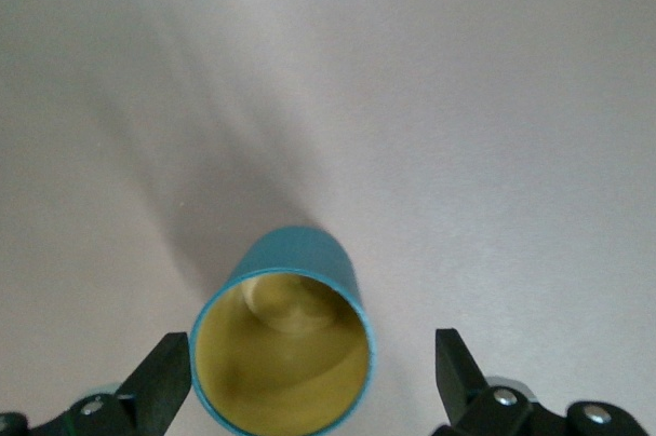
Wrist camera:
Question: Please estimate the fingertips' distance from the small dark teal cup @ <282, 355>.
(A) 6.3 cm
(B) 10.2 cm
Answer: (B) 10.2 cm

